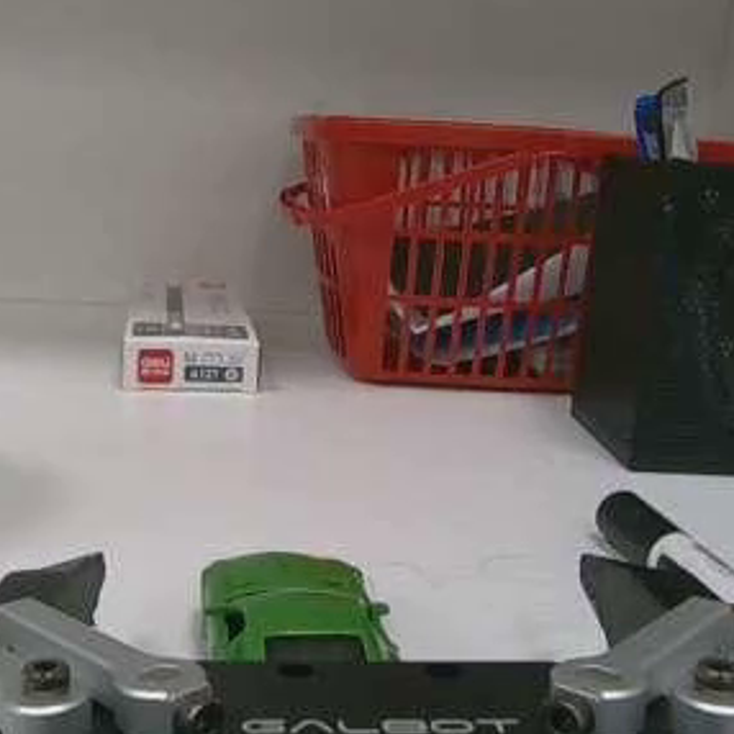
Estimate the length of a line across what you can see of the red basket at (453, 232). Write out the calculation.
True size ≈ 11.4 cm
Edges: (444, 383), (461, 124)
Apparent size = √((461 − 444)² + (383 − 124)²) = 260 px
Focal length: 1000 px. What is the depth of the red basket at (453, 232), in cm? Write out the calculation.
Distance from the camera = focal length × true size ÷ apparent size = 1000 × 11.4 ÷ 260 = 43.8 cm
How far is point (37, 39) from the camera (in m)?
0.553
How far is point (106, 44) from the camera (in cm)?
55.6
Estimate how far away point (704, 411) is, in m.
0.354
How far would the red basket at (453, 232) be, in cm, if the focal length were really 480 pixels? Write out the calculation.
Distance from the camera = focal length × true size ÷ apparent size = 480 × 11.4 ÷ 260 = 21.0 cm
